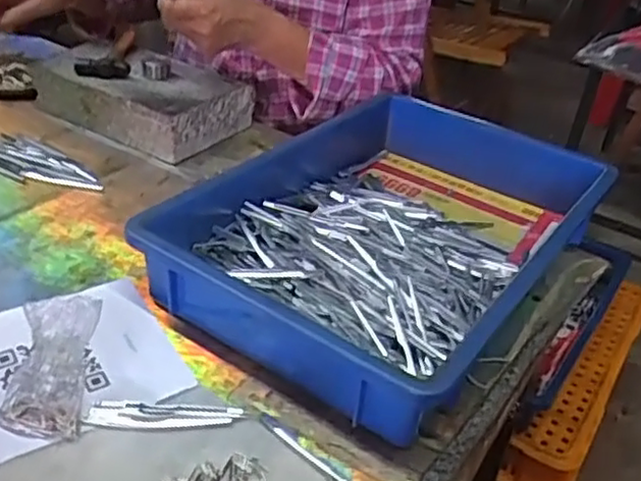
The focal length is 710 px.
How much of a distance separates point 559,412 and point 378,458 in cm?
49.7

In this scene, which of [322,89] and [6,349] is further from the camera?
[322,89]

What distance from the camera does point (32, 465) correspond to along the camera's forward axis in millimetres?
454

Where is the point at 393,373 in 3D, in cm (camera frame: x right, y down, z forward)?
(4.7, 8.5, 45.0)

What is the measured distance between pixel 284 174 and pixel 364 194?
0.087m

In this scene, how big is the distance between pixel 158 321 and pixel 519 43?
4.584 feet

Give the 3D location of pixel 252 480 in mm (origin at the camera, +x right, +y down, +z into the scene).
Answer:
(-45, 157, 460)

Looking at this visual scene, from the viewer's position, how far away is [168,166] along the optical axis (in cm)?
78.3

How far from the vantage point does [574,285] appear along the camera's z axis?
26.12 inches

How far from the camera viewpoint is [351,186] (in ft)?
2.447

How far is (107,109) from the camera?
2.670 ft

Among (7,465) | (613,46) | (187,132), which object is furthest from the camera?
(613,46)

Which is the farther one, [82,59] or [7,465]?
[82,59]

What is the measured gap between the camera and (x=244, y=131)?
2.803 ft

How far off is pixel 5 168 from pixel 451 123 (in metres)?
0.483

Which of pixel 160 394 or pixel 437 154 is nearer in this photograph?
pixel 160 394

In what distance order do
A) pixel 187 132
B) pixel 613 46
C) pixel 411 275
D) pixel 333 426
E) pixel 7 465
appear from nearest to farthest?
1. pixel 7 465
2. pixel 333 426
3. pixel 411 275
4. pixel 187 132
5. pixel 613 46

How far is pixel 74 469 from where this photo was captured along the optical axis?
0.455 m

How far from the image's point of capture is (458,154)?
2.619 ft

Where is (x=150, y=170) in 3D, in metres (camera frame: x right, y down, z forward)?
(-0.187, -0.077, 0.771)

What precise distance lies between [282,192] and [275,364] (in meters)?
0.224

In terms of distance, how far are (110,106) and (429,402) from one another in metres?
0.546

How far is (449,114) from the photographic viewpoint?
2.560 feet
